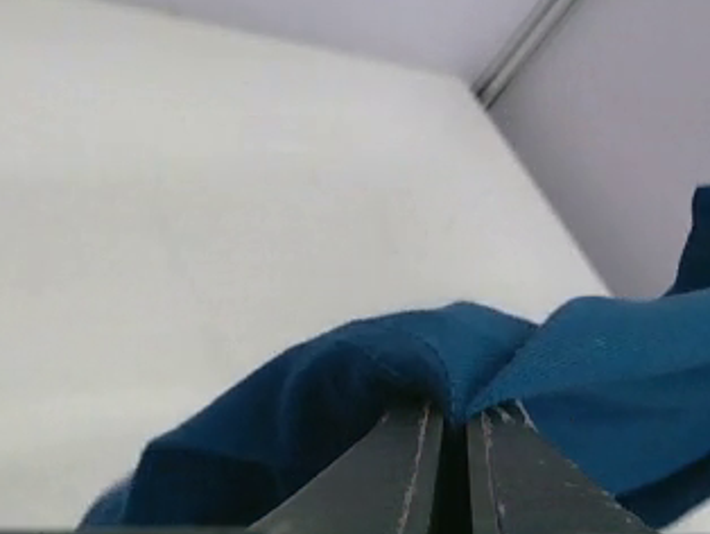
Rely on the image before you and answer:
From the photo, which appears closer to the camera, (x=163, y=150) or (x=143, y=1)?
(x=163, y=150)

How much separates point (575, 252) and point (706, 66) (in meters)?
0.25

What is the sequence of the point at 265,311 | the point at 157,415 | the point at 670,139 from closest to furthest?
the point at 157,415, the point at 265,311, the point at 670,139

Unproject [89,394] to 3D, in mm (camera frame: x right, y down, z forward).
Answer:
(-152, 74, 534)

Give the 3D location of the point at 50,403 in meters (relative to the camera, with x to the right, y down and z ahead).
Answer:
(-0.168, 0.076, 0.517)

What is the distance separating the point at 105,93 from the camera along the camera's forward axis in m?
0.73

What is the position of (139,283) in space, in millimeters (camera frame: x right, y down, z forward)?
(-141, 11, 610)

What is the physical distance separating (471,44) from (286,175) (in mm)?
414

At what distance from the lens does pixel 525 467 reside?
3.67 inches

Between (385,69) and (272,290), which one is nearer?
(272,290)

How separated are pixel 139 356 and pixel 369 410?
1.494 ft

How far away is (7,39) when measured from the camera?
71.1 cm

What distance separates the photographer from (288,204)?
0.75 meters

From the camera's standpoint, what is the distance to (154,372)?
56.7 cm

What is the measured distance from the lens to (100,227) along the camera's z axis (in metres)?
0.63

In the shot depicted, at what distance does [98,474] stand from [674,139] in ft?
2.38

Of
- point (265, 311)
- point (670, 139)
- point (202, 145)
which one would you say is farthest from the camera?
point (670, 139)

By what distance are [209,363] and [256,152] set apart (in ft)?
0.81

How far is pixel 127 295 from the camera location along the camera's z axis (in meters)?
0.60

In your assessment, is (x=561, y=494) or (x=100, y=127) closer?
(x=561, y=494)

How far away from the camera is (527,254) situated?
2.962 ft

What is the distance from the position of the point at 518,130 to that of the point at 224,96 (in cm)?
45.7

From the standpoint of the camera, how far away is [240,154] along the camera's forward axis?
765mm
